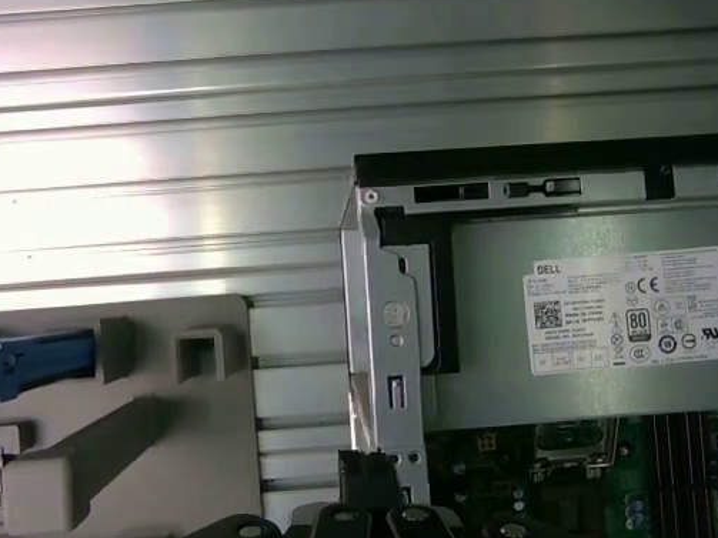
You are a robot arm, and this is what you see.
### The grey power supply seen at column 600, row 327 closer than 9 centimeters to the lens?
no

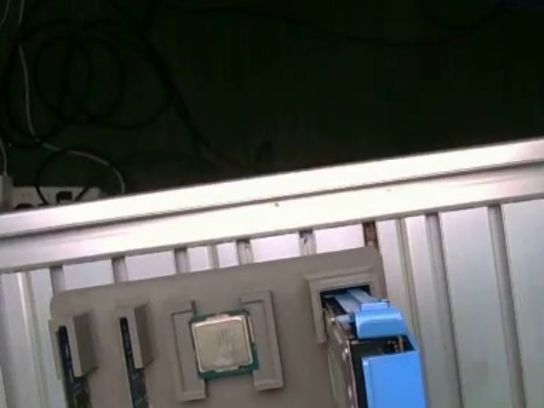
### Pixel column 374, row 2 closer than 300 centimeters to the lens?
yes

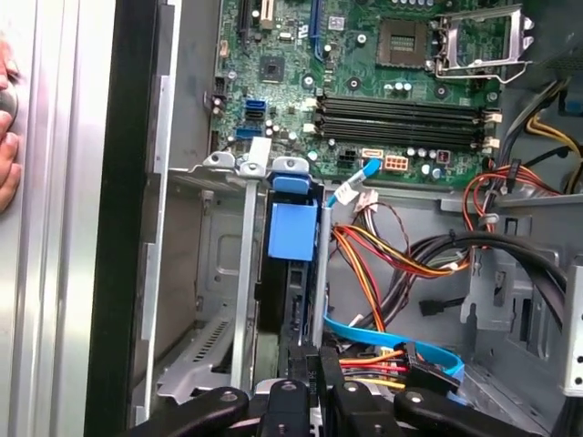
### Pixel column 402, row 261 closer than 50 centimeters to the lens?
yes

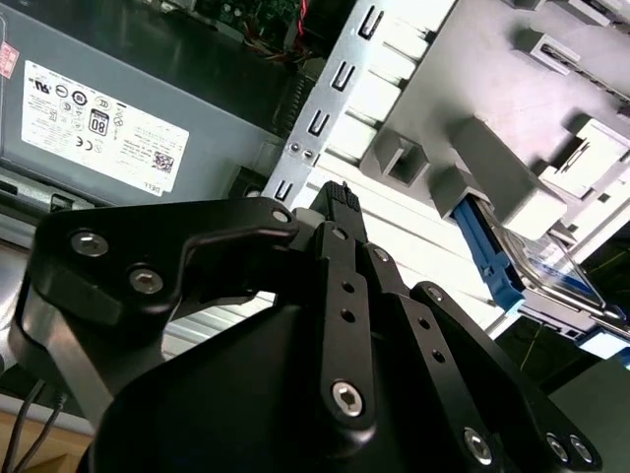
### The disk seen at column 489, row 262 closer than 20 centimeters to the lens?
no

